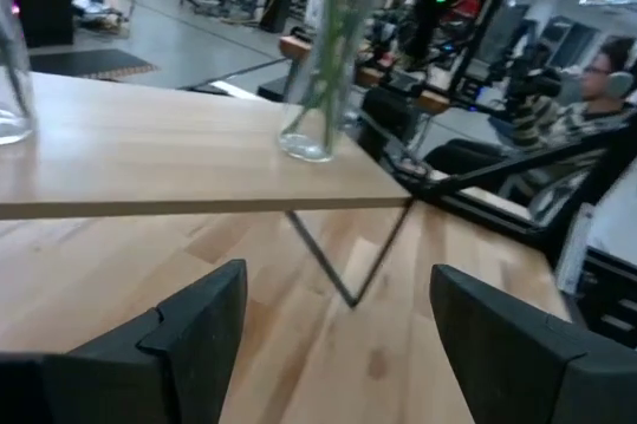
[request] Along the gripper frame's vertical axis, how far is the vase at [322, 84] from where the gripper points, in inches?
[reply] up: 1.9 inches
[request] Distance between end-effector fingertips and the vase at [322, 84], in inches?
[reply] 9.9 inches
